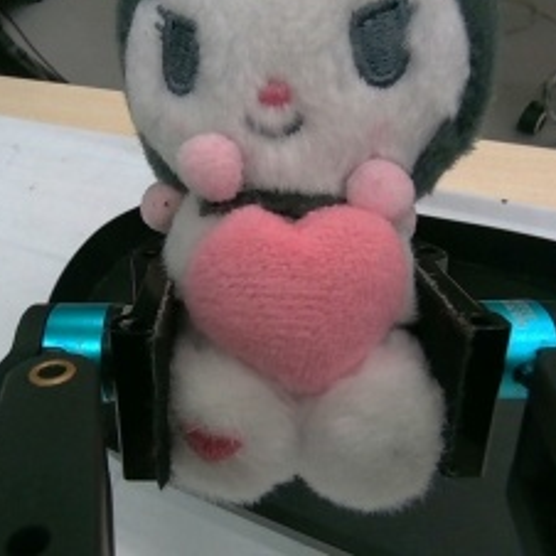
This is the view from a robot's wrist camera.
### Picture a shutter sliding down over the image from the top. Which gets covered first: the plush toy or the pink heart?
The plush toy.

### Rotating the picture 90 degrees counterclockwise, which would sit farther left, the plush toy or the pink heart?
The plush toy.

